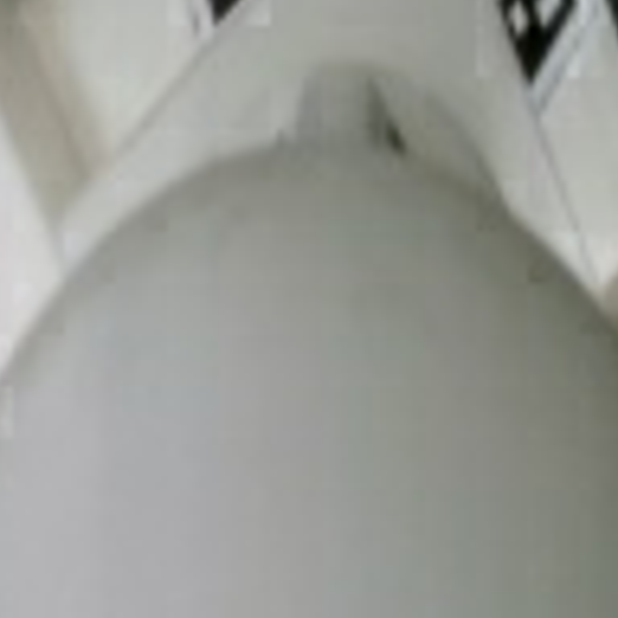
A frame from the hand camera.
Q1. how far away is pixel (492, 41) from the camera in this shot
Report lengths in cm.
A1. 12 centimeters

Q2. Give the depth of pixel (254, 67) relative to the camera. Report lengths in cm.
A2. 12 centimeters

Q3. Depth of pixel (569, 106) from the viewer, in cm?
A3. 17 centimeters

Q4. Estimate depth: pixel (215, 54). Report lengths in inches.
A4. 5 inches

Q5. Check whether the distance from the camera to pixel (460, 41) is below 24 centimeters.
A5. yes

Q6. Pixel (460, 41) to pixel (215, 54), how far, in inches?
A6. 1 inch

